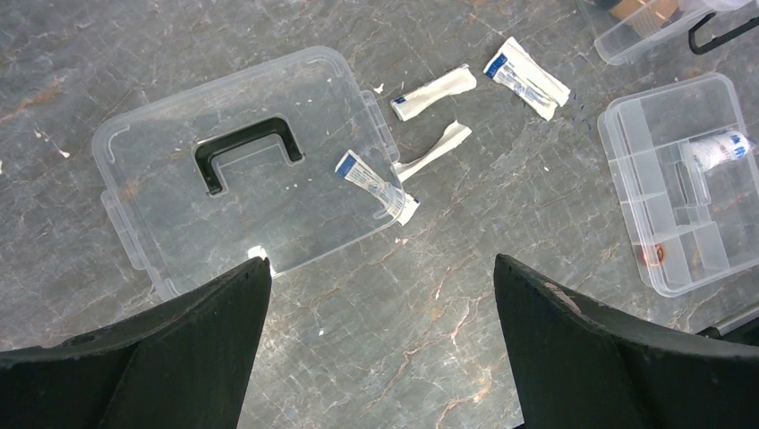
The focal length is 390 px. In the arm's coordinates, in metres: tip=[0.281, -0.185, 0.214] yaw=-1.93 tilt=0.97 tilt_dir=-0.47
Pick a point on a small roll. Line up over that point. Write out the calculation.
Small roll: pixel (720, 147)
Where the gripper would land: (345, 253)
Gap right in the image ~ 0.379 m
Gap up in the image ~ 0.104 m
Image right, in the arm's axes = (cos(yaw), sin(yaw)) = (cos(-1.93), sin(-1.93)) = (-0.352, -0.936)
Image up, in the arm's axes = (-sin(yaw), cos(yaw)) = (0.936, -0.352)
Move = gap right * image right + gap up * image up = 0.379 * (-0.352, -0.936) + 0.104 * (0.936, -0.352) = (-0.036, -0.391) m
Target = tip + move = (0.281, -0.185) + (-0.036, -0.391) = (0.245, -0.576) m
Length of the move = sqrt((-0.036)**2 + (-0.391)**2) = 0.393 m
Already lined up (within 0.02 m)? 0.393 >= 0.02, so no
